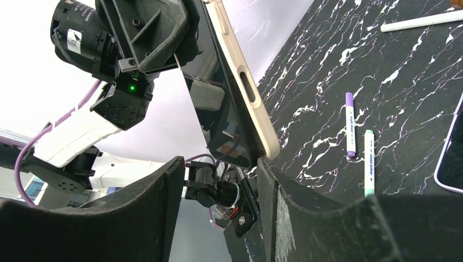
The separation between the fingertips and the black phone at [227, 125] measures 2.4 cm.
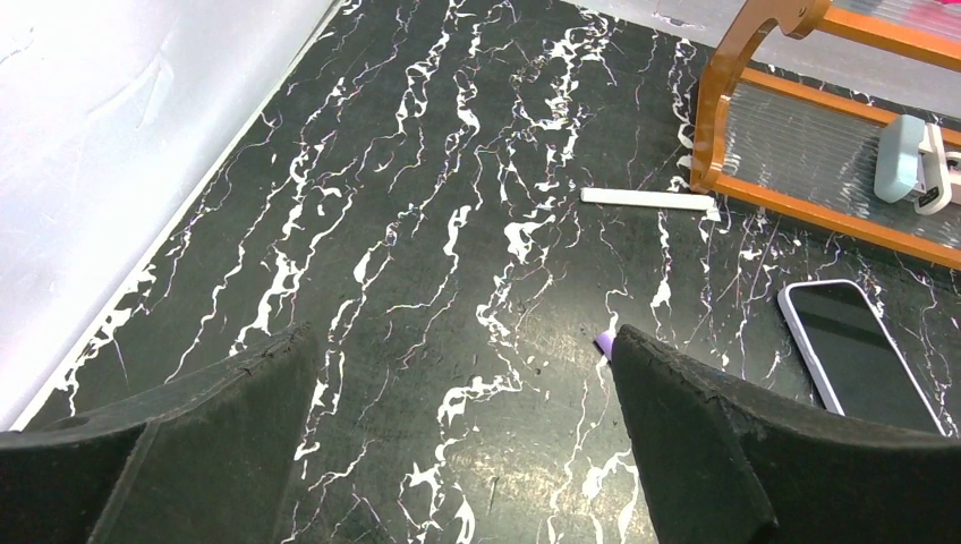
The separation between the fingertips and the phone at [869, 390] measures 37.8 cm.
